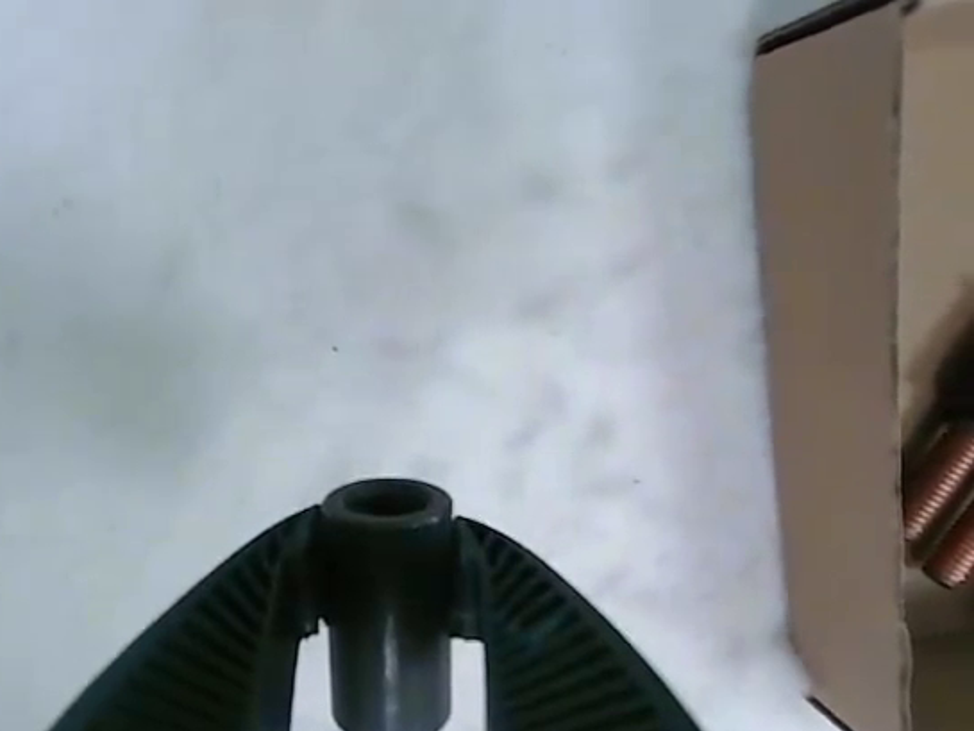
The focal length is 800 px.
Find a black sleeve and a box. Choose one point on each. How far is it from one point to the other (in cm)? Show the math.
Black sleeve: at (388, 624), depth ~ 12.1 cm
Box: at (833, 356), depth ~ 16.2 cm
Offset across the image ~ 9.8 cm
Depth offset = 16.2 - 12.1 = 4.1 cm
Distance = sqrt(offset across the image**2 + depth offset**2) = sqrt(9.8**2 + 4.1**2) = 10.6 cm
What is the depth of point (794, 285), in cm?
17.1
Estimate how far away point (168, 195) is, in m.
0.157
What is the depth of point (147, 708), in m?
0.090
